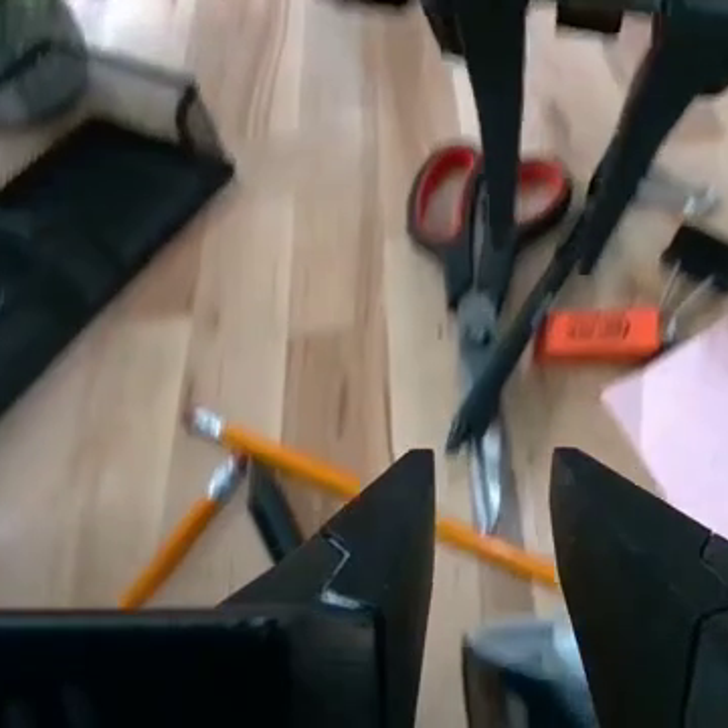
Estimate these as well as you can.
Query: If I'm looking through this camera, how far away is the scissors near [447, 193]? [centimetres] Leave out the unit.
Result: 32.0
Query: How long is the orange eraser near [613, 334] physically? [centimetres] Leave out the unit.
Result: 4.6
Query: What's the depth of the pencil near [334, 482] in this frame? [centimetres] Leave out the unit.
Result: 24.1
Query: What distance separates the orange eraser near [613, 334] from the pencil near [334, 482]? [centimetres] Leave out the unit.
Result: 12.0
